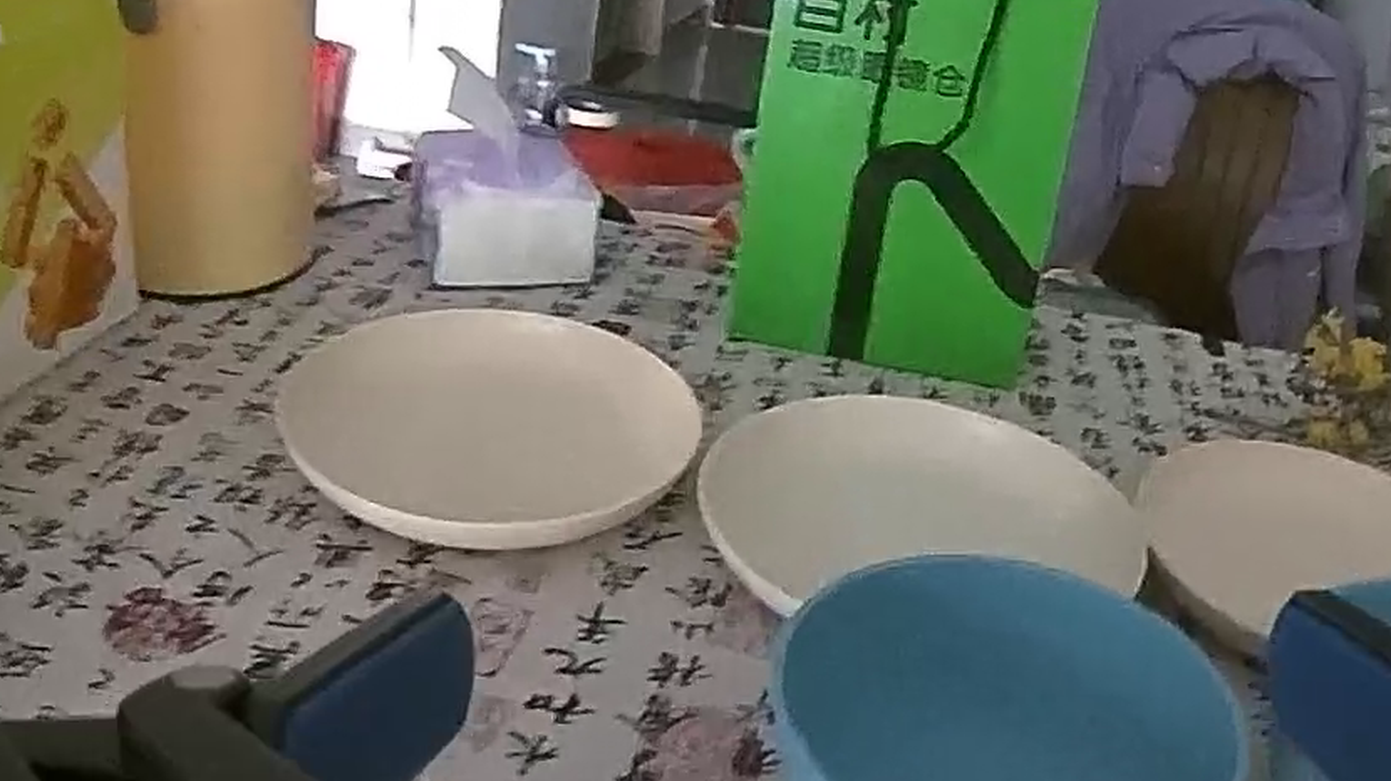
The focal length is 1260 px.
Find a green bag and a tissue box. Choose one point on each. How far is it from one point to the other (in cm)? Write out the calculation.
Green bag: pixel (929, 51), depth ~ 69.6 cm
Tissue box: pixel (500, 210), depth ~ 74.8 cm
Difference in the image plane ~ 27.5 cm
Depth difference = 74.8 - 69.6 = 5.2 cm
Straight-line distance = sqrt(difference in the image plane**2 + depth difference**2) = sqrt(27.5**2 + 5.2**2) = 28.0 cm
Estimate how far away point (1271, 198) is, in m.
1.388
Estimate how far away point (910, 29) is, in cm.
69.2
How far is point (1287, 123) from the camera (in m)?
1.382
